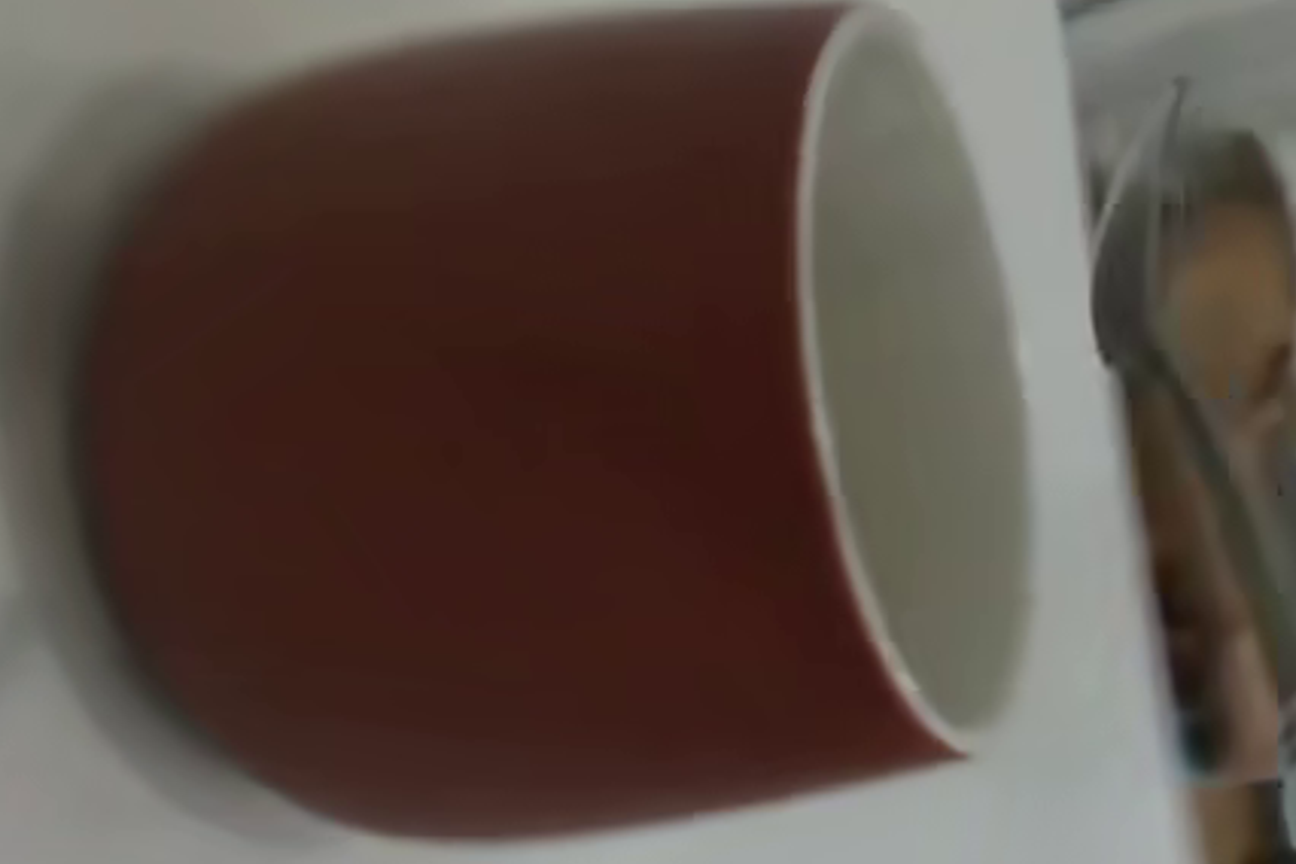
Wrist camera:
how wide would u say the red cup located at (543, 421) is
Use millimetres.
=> Around 110mm, I'd say.
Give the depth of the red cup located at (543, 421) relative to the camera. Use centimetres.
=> Around 17.1cm.
